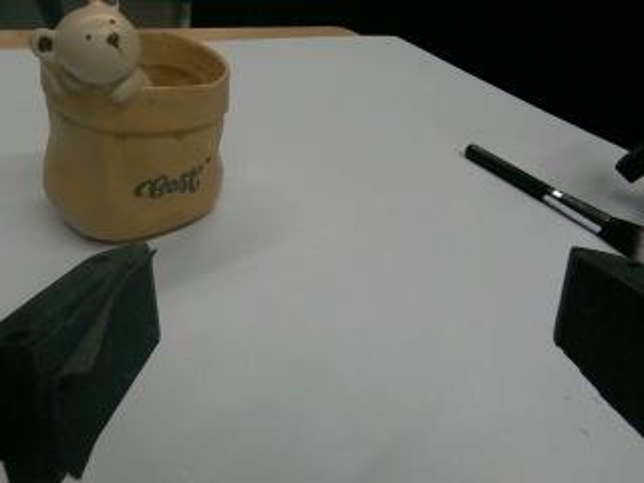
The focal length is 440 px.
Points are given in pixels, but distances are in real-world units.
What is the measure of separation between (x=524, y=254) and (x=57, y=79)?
10.64 inches

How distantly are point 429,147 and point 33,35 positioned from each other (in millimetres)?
299

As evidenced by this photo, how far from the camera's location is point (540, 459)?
175 millimetres

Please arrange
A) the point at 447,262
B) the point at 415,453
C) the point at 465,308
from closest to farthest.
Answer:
the point at 415,453 → the point at 465,308 → the point at 447,262

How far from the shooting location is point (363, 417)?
17.0cm

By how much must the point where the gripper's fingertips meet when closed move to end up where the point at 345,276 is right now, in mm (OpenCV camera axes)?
(4, 11, 114)

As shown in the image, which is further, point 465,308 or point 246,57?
point 246,57

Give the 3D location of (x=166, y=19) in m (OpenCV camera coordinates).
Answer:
(-0.597, -0.851, 1.652)

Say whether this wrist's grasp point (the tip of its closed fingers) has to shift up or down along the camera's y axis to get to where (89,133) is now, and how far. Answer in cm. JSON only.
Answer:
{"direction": "up", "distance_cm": 5.0}

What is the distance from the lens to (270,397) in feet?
0.547

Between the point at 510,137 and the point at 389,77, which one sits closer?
the point at 510,137

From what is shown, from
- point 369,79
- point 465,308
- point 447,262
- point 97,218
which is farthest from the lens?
point 369,79

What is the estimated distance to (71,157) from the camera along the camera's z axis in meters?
0.181

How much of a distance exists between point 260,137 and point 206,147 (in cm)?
11.9

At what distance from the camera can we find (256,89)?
382mm

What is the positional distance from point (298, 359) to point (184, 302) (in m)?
0.056

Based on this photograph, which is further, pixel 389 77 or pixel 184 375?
pixel 389 77

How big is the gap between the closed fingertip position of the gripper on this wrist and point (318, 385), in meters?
0.081

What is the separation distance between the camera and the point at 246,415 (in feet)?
0.522

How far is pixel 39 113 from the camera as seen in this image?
0.274 m

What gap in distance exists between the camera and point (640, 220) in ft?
1.190

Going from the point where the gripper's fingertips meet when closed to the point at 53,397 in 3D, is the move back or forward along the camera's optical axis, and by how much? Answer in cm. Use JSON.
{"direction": "back", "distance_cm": 5.5}

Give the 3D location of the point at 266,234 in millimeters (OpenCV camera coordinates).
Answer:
(-30, -4, 239)

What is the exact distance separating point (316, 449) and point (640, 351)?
0.115 m

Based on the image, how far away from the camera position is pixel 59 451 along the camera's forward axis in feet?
0.200

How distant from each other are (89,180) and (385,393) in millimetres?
153

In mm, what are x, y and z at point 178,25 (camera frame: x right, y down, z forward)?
(-555, -833, 1665)
